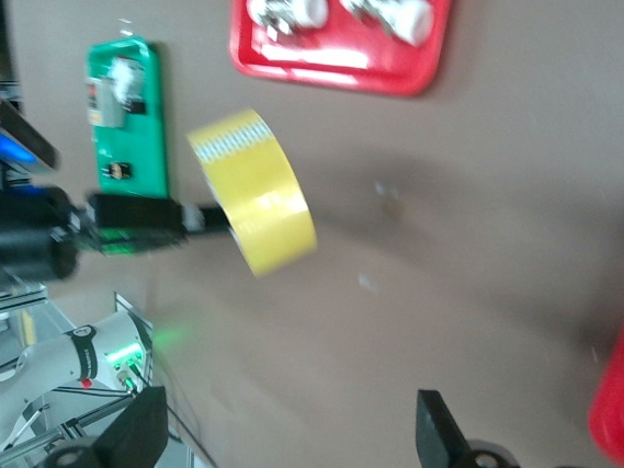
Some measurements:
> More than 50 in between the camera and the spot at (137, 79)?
No
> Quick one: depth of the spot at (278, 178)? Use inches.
12.4 in from the camera.
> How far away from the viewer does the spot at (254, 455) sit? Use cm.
It's about 84.0 cm away.
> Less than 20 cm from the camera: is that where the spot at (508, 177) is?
No
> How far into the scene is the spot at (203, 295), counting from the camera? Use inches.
Roughly 33.9 in.
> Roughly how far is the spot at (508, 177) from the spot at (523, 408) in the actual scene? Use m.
Roughly 0.256 m in a straight line.
